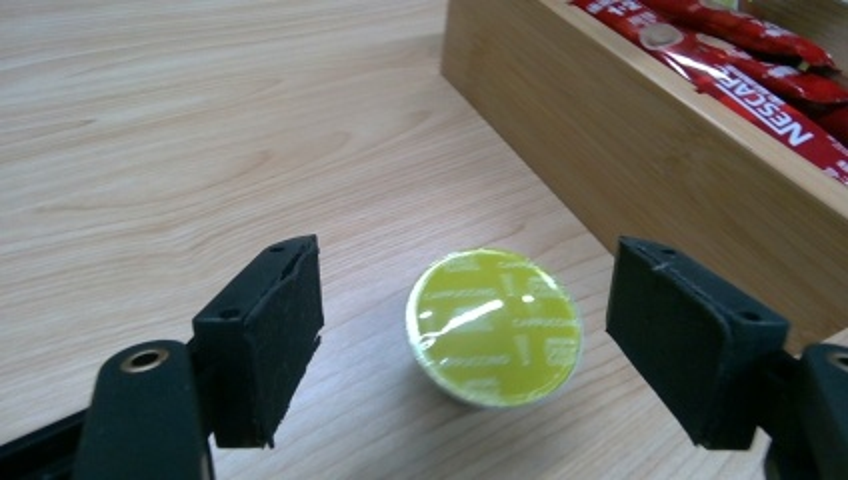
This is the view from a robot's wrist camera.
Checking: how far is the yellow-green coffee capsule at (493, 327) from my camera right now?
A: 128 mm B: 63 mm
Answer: A
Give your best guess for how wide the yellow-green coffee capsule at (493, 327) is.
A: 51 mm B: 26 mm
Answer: A
